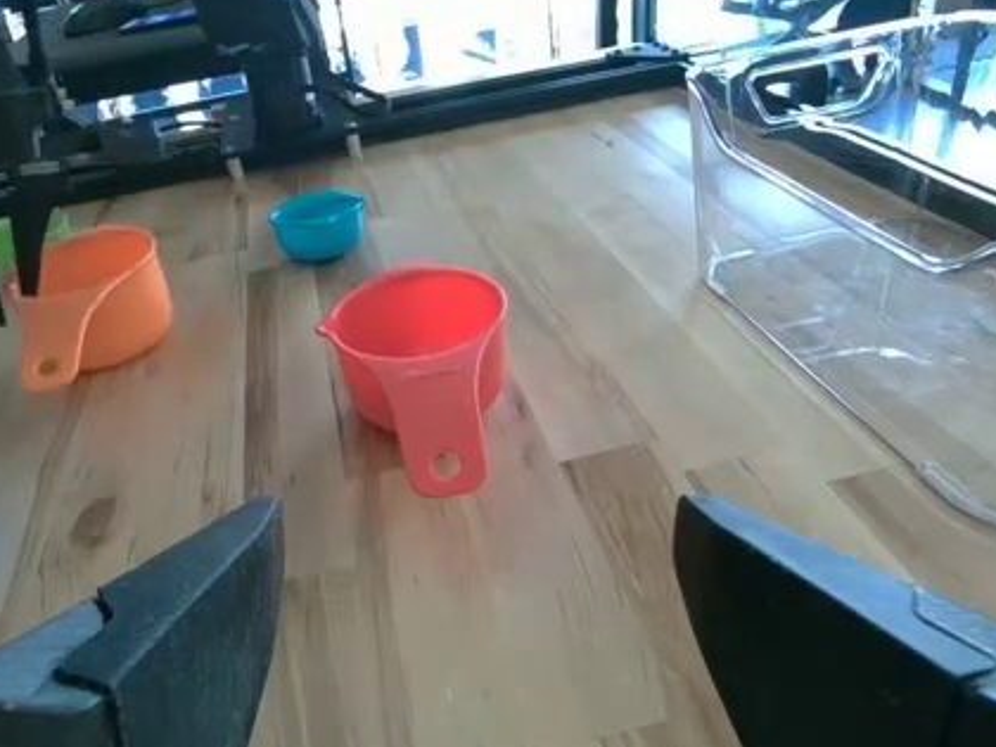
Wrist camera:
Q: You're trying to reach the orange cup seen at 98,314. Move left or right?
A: Should be left.
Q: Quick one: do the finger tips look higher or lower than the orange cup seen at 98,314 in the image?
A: The finger tips are lower in the image.
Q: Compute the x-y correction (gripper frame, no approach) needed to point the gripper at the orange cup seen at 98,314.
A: Shift 0.178 metres left and 0.046 metres down.
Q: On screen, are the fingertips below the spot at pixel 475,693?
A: No.
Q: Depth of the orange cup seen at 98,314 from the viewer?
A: 0.403 metres.
